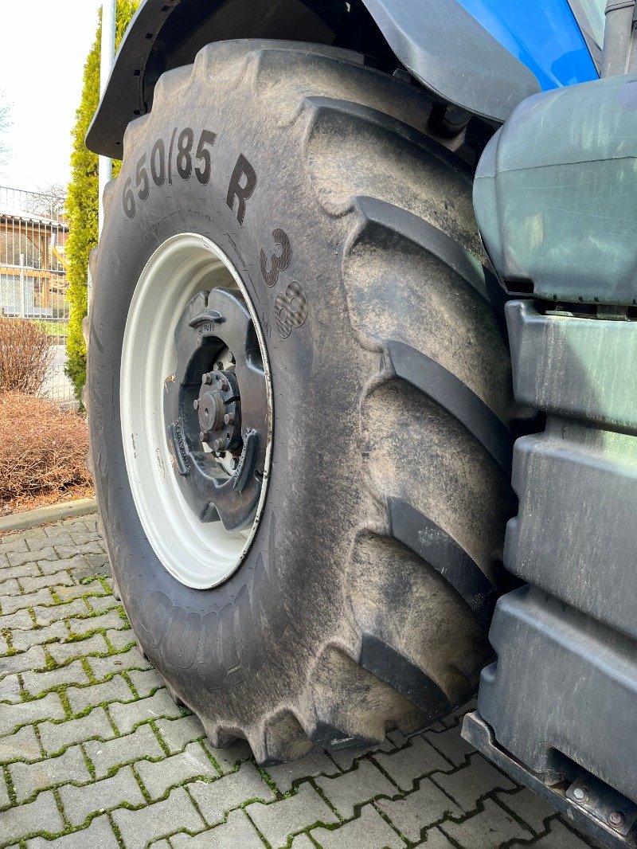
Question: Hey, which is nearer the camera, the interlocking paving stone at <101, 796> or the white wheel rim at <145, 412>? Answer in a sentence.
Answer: The nearer one is the interlocking paving stone.

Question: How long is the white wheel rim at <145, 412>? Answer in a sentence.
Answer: It's 1.11 meters long.

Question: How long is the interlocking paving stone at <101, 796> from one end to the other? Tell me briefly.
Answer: Estimated 0.21 meters.

